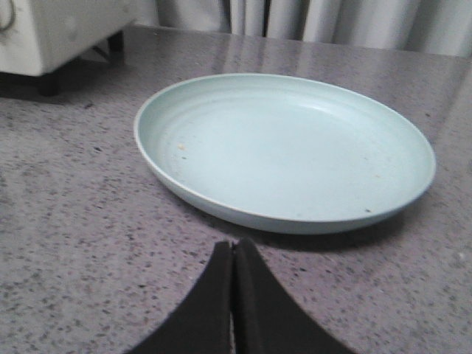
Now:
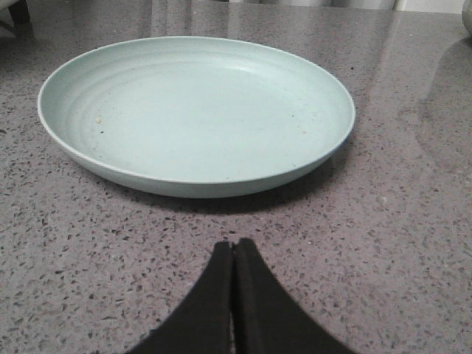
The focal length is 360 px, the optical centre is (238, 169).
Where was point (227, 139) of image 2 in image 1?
[299, 175]
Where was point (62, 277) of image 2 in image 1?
[144, 292]
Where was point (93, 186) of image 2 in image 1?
[174, 208]
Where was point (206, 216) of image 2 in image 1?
[278, 250]
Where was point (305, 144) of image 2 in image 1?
[378, 189]
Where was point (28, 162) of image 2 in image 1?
[119, 180]
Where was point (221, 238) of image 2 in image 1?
[291, 274]
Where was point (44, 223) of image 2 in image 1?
[131, 238]
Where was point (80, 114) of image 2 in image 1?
[165, 140]
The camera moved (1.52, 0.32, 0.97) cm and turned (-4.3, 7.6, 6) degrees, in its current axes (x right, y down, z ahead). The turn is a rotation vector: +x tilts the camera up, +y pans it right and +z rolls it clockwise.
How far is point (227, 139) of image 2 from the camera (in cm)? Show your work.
In image 1: (299, 175)
Lens distortion: small
Corrected for the turn = (299, 175) rotated by (4.3, -7.6, -6) degrees = (250, 144)
Shift in x = 250 - 227 = 23 px
Pixels from centre = 250 - 238 = 12 px
Depth = (focal length * move right - pixels from centre * move ahead) / shift = (360 * 1.52 - 12 * 0.97) / 23 = (547.2 - 11.64) / 23 = 535.56 / 23 = 23.3 cm
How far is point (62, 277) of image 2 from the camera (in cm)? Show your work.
In image 1: (144, 292)
Lens distortion: small
Corrected for the turn = (144, 292) rotated by (4.3, -7.6, -6) degrees = (106, 279)
Shift in x = 106 - 62 = 44 px
Pixels from centre = 106 - 238 = -132 px
Depth = (focal length * move right - pixels from centre * move ahead) / shift = (360 * 1.52 - (-132) * 0.97) / 44 = (547.2 - (-128.04)) / 44 = 675.24 / 44 = 15.3 cm
